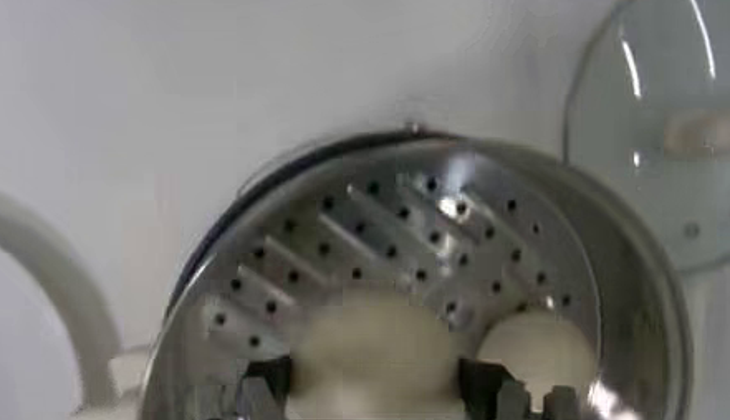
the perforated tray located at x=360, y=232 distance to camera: 0.320m
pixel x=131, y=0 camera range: 0.404m
